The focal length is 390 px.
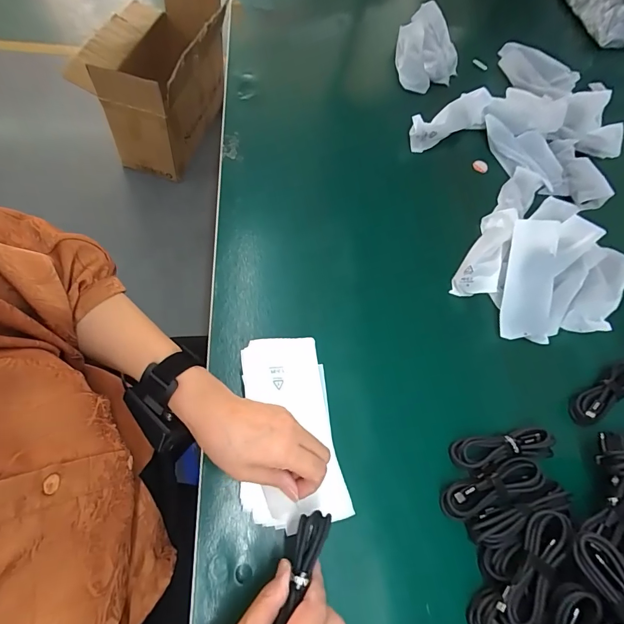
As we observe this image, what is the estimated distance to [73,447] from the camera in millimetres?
250

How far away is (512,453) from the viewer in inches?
17.59

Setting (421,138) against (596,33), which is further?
(596,33)

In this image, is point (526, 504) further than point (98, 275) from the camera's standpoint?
Yes

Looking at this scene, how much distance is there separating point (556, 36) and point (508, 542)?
3.448ft

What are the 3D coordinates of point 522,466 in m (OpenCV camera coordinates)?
(0.220, 0.166, 0.444)

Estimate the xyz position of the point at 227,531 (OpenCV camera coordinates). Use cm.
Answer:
(-8.4, 21.1, 36.7)

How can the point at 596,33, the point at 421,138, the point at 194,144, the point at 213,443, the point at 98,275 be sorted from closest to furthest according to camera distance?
1. the point at 213,443
2. the point at 98,275
3. the point at 421,138
4. the point at 596,33
5. the point at 194,144

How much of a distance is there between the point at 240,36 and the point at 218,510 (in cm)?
89.0

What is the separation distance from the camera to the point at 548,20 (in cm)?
94.3

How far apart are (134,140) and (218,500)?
55.90 inches

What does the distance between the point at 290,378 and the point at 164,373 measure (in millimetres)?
139

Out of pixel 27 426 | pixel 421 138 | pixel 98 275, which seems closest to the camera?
pixel 27 426

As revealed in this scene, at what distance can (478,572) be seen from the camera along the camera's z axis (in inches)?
15.97

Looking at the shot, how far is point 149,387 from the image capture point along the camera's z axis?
0.345 meters

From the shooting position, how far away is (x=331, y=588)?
374 millimetres

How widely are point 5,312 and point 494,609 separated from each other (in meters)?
0.480

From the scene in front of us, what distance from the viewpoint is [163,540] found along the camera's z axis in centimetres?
38.5

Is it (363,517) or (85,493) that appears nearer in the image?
(85,493)

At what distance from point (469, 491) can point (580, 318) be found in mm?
272

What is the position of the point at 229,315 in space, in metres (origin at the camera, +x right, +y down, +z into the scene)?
(-0.103, 0.004, 0.463)

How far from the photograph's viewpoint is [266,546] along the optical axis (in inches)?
14.51

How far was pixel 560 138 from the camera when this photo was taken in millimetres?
672
